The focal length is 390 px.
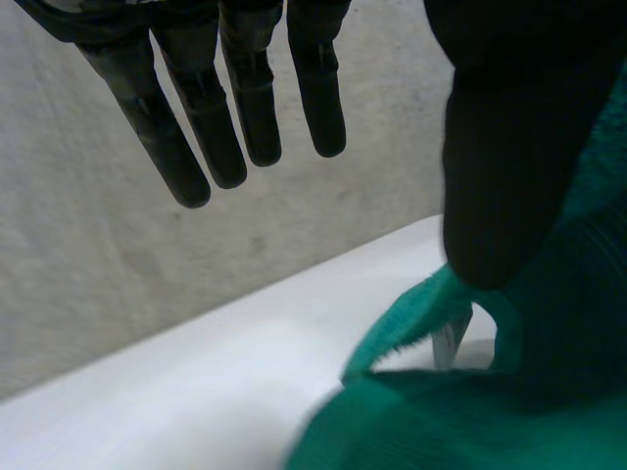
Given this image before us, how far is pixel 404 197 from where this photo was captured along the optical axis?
848 millimetres

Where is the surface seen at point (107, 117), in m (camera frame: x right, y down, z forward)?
(-0.281, -0.165, 0.518)

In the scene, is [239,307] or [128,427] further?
[239,307]

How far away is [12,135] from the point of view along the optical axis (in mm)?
458

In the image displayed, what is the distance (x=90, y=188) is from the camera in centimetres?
50.2

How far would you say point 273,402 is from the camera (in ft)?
0.929

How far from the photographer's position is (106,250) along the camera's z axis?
1.668ft

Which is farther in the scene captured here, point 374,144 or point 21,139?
point 374,144

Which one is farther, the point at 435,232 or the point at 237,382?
the point at 435,232

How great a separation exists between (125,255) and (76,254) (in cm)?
5.8

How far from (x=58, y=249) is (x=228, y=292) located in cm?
23.6

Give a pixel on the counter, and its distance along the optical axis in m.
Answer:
(197, 383), 0.348 m

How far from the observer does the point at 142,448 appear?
26.8 cm

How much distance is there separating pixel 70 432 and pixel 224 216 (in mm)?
353

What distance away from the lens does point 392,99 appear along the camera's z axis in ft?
2.758

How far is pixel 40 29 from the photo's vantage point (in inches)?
18.95

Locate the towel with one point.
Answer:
(470, 422)

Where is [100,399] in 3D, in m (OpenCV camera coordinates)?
(-0.209, 0.157, 0.373)

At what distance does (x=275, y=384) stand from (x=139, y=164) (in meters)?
0.385
